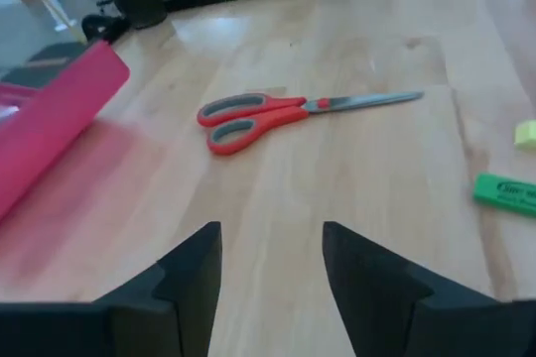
Calling sorted(objects, key=lambda o: o.y) on pixel coordinates with y pointing down, which is first, the green eraser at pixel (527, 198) or the scissors?
Options: the green eraser | the scissors
-> the scissors
For a person facing the camera, which one is on their left, the green eraser or the scissors?
Options: the green eraser | the scissors
-> the green eraser
Suppose someone stood far beyond both objects, looking straight back toward the camera. Which would be farther from them, the green eraser or the scissors?
Options: the scissors | the green eraser
-> the green eraser
Would moving the gripper rightward in the image take it from the green eraser toward the scissors?
Options: yes | no
-> no
Which statement about distance from the camera is false: the scissors is nearer or the green eraser is nearer?
Options: the scissors is nearer | the green eraser is nearer
-> the scissors is nearer
